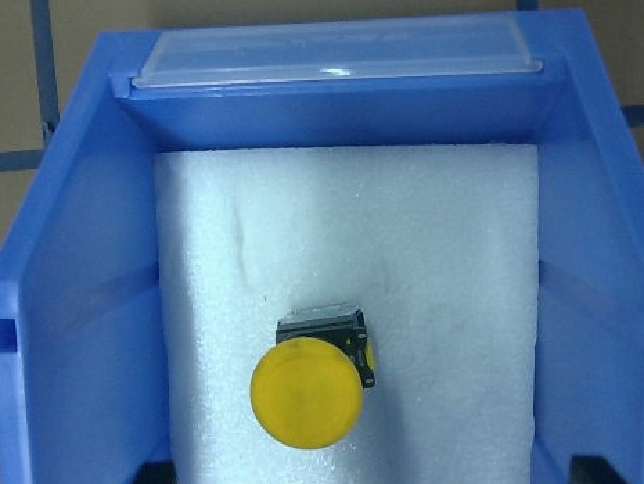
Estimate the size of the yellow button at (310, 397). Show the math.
Physical size ~ 3.8 cm
Edge pixels: (266, 353), (346, 433)
Size in pixels = sqrt((346 - 266)**2 + (433 - 353)**2) = 113 px
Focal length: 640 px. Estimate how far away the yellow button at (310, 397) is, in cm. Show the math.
Depth = focal length * physical size / size in pixels = 640 * 3.8 / 113 = 21.5 cm
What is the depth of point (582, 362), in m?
0.226
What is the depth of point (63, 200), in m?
0.217
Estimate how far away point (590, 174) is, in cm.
21.4
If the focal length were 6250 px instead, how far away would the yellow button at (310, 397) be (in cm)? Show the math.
Depth = focal length * physical size / size in pixels = 6250 * 3.8 / 113 = 210.2 cm
